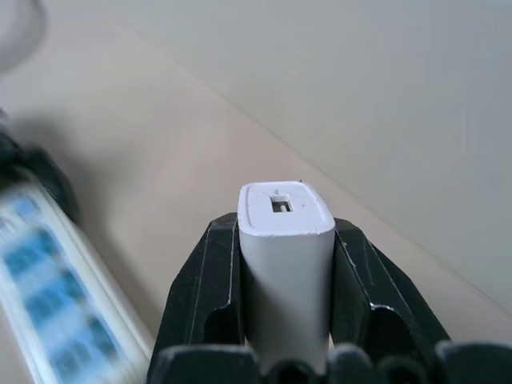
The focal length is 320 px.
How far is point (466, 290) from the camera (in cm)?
23.0
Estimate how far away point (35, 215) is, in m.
0.235
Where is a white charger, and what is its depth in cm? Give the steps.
Location: (285, 220)
Opposite edges: (250, 278), (330, 278)
Size in pixels = 330 - 250 = 80 px
Actual size ≈ 1.9 cm
Distance from the camera = focal length · actual size / size in pixels = 320 · 1.9 / 80 = 7.6 cm
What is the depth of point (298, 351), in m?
0.075
